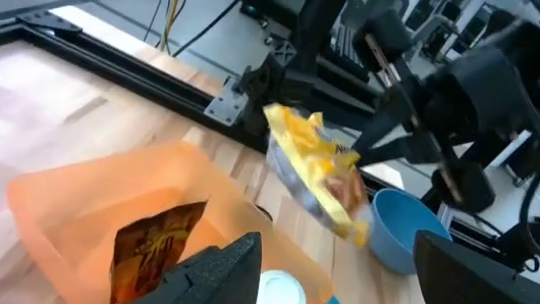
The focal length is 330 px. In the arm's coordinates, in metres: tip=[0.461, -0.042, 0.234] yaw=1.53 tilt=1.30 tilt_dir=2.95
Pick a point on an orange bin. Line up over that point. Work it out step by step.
Orange bin: pixel (73, 203)
Going straight down, the gripper lands: below the image
Offset right in the image ~ -0.162 m
Offset up in the image ~ 0.183 m
Image right, in the arm's axes = (cos(yaw), sin(yaw)) = (cos(1.53), sin(1.53)) = (0.041, 0.999)
Image up, in the arm's axes = (-sin(yaw), cos(yaw)) = (-0.999, 0.041)
Move = offset right * image right + offset up * image up = -0.162 * (0.041, 0.999) + 0.183 * (-0.999, 0.041) = (-0.189, -0.154) m
Goal = tip + move = (0.461, -0.042) + (-0.189, -0.154) = (0.272, -0.196) m
Length of the move = sqrt((-0.189)**2 + (-0.154)**2) = 0.244 m
Lined up before the move (within 0.02 m)? 0.244 >= 0.02, so no
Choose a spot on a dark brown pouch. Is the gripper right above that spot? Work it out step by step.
Dark brown pouch: pixel (154, 244)
Going straight down, the gripper lands: below the image
Offset right in the image ~ -0.065 m
Offset up in the image ~ 0.099 m
Image right, in the arm's axes = (cos(yaw), sin(yaw)) = (cos(1.53), sin(1.53)) = (0.041, 0.999)
Image up, in the arm's axes = (-sin(yaw), cos(yaw)) = (-0.999, 0.041)
Move = offset right * image right + offset up * image up = -0.065 * (0.041, 0.999) + 0.099 * (-0.999, 0.041) = (-0.102, -0.061) m
Goal = tip + move = (0.461, -0.042) + (-0.102, -0.061) = (0.359, -0.103) m
Length of the move = sqrt((-0.102)**2 + (-0.061)**2) = 0.119 m
Lined up (within 0.02 m)? 0.119 >= 0.02, so no
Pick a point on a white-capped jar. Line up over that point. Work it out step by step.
White-capped jar: pixel (279, 297)
Going straight down, the gripper lands: below the image
Offset right in the image ~ 0.036 m
Offset up in the image ~ 0.075 m
Image right, in the arm's axes = (cos(yaw), sin(yaw)) = (cos(1.53), sin(1.53)) = (0.041, 0.999)
Image up, in the arm's axes = (-sin(yaw), cos(yaw)) = (-0.999, 0.041)
Move = offset right * image right + offset up * image up = 0.036 * (0.041, 0.999) + 0.075 * (-0.999, 0.041) = (-0.073, 0.039) m
Goal = tip + move = (0.461, -0.042) + (-0.073, 0.039) = (0.388, -0.003) m
Length of the move = sqrt((-0.073)**2 + 0.039**2) = 0.083 m
Lined up before the move (within 0.02 m)? 0.083 >= 0.02, so no
